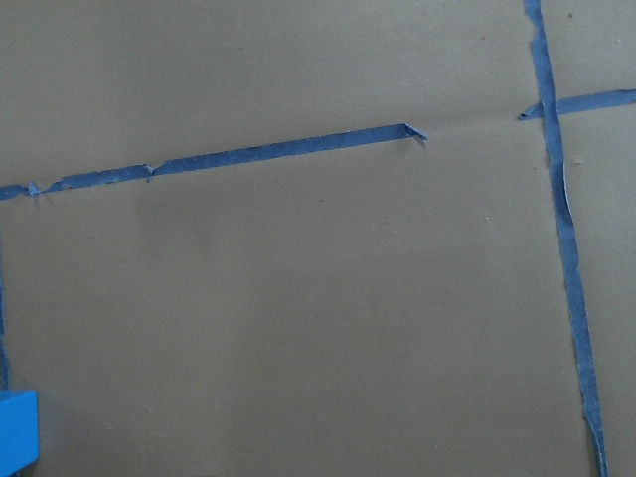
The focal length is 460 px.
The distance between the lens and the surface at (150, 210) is 324 mm.
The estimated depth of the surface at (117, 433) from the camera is 321 mm.
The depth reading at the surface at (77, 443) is 325 mm.
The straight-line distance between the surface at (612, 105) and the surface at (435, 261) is 147 mm.
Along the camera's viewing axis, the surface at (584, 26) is 292 mm out.
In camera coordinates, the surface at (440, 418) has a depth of 294 mm.
